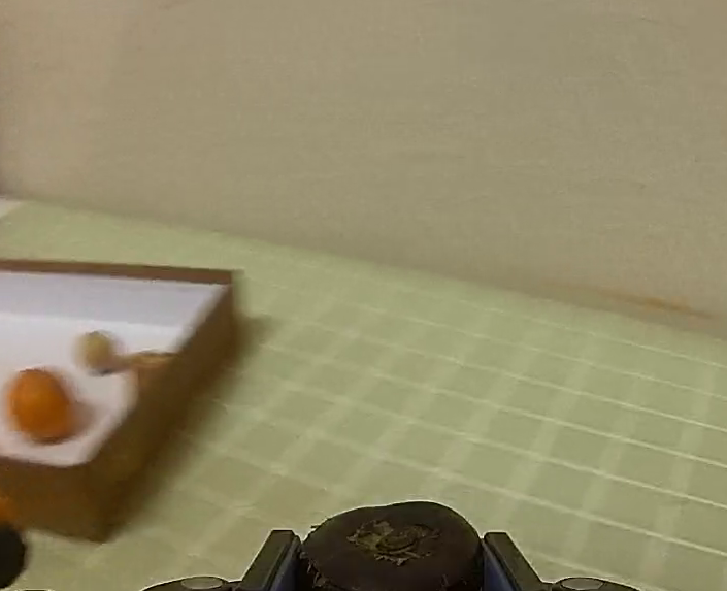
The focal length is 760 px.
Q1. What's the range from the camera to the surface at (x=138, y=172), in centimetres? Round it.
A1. 74 cm

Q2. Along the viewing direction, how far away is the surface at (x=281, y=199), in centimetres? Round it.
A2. 67 cm

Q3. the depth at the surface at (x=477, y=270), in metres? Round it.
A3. 0.60 m

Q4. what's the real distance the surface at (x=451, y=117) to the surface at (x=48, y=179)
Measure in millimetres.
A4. 479 mm

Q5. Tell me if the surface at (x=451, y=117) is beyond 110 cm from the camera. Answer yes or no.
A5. no

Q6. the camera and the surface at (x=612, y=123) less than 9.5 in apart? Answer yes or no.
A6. no

